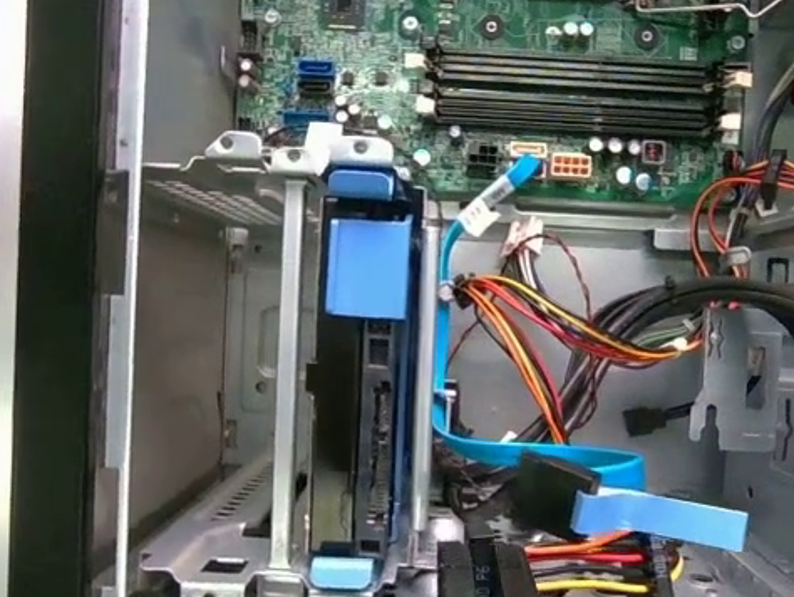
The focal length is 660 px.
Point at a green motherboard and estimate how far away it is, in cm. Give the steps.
Pixel: (491, 4)
Edge pixels: (243, 44), (744, 59)
Size in pixels = √((744 − 243)² + (59 − 44)²) = 501 px
Physical size ≈ 24.2 cm
Depth = focal length × physical size / size in pixels = 660 × 24.2 / 501 = 31.9 cm
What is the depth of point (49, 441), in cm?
16.5
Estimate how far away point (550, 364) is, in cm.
33.1
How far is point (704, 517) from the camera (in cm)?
13.0
